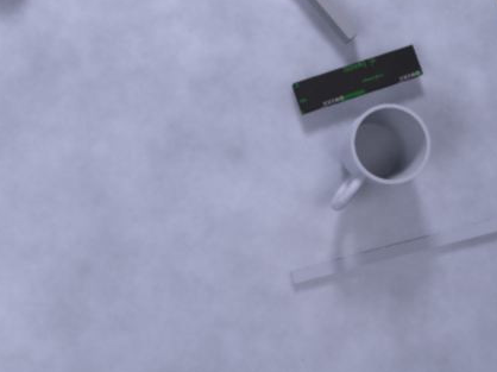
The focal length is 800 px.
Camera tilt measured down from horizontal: 85 degrees
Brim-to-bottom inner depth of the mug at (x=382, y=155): 72 mm
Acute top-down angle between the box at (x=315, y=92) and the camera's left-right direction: 19 degrees
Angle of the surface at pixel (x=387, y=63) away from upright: 90 degrees
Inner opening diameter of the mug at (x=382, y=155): 64 mm
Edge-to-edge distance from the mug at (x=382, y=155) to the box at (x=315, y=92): 22 mm
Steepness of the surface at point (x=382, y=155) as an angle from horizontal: 0 degrees
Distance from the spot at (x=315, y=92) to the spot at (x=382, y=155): 89 mm
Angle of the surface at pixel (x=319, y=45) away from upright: 90 degrees
